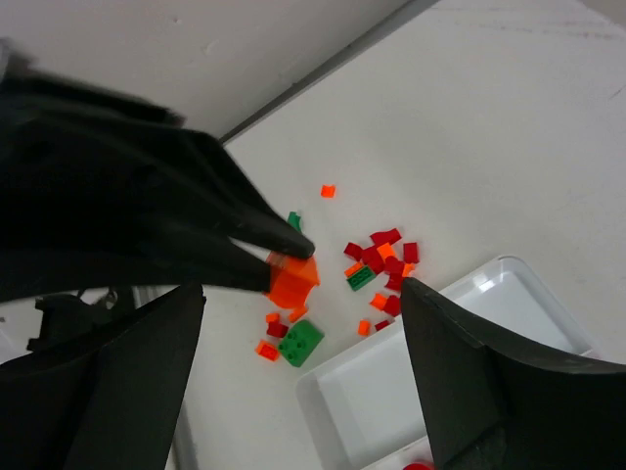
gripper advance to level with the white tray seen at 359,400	48 millimeters
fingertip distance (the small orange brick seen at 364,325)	300 millimeters
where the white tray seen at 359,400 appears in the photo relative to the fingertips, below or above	below
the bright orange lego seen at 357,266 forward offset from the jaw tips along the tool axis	188 millimeters
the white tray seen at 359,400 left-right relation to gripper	right
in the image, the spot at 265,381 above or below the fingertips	below
